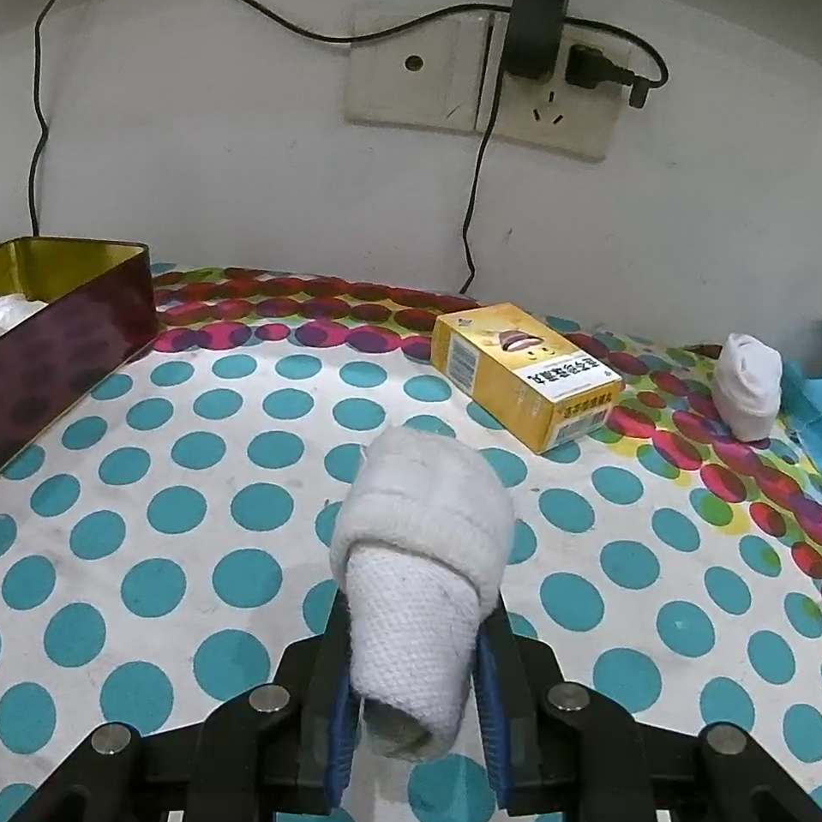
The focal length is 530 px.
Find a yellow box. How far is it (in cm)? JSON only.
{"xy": [546, 389], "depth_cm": 22.3}
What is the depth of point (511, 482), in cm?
22.0
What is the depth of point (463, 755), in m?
0.131
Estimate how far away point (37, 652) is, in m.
0.132
